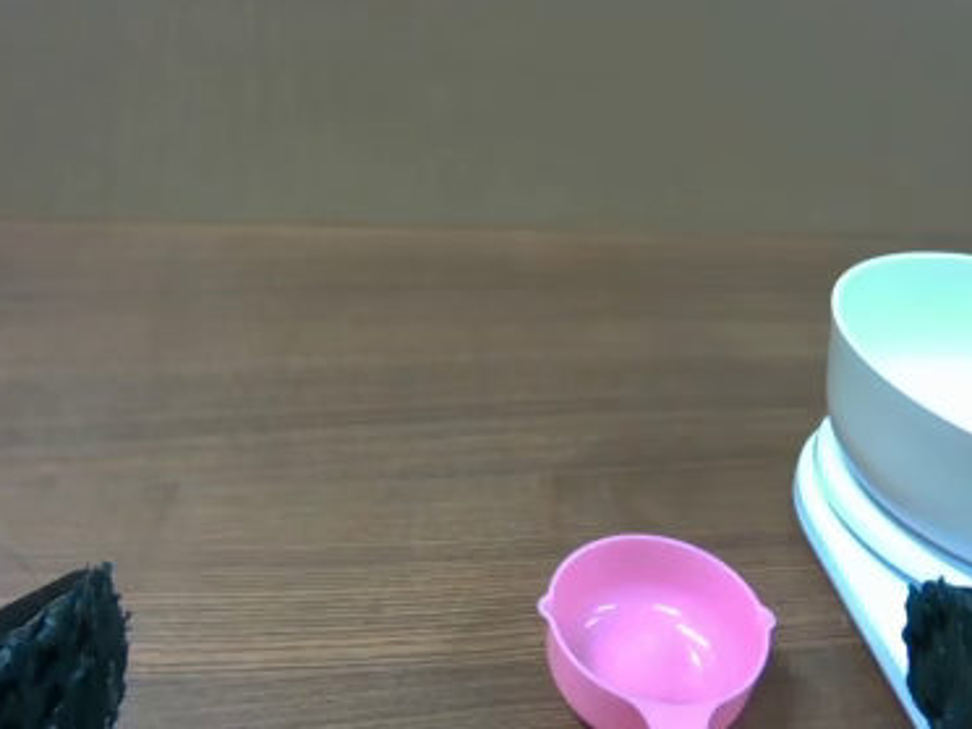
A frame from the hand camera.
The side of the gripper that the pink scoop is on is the right.
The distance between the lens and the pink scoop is 31.0 cm.
